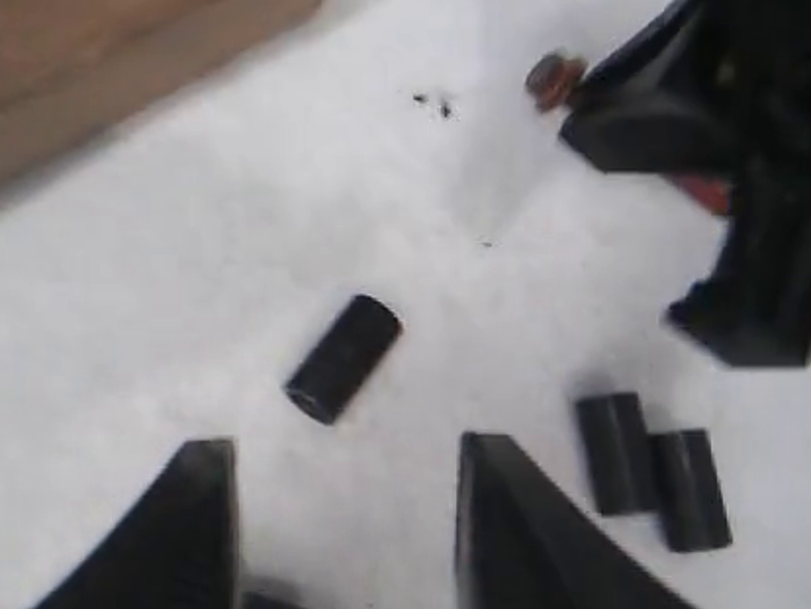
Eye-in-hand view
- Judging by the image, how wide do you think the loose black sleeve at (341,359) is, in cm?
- My estimate is 1.7 centimetres.
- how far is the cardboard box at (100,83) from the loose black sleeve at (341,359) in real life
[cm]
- My estimate is 9.7 centimetres.
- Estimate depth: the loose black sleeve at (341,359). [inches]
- About 10.5 inches.
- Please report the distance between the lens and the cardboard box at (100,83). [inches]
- It's 9.5 inches away.
